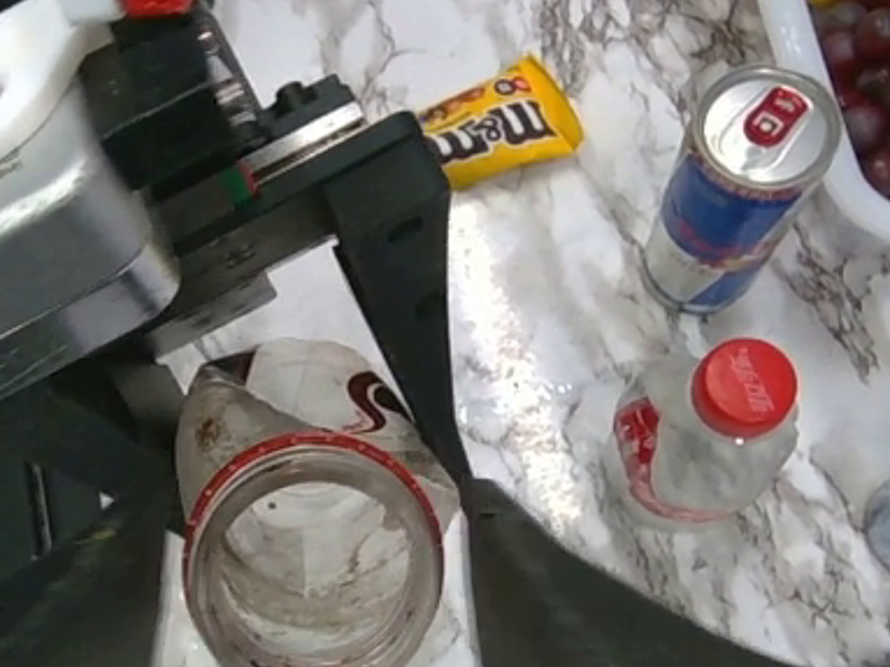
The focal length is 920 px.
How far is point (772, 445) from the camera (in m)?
0.303
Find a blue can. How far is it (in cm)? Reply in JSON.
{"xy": [735, 168], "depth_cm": 32.7}
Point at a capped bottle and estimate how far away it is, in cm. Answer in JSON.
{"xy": [707, 428], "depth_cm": 30.1}
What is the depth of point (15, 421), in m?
0.166
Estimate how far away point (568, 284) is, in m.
0.463
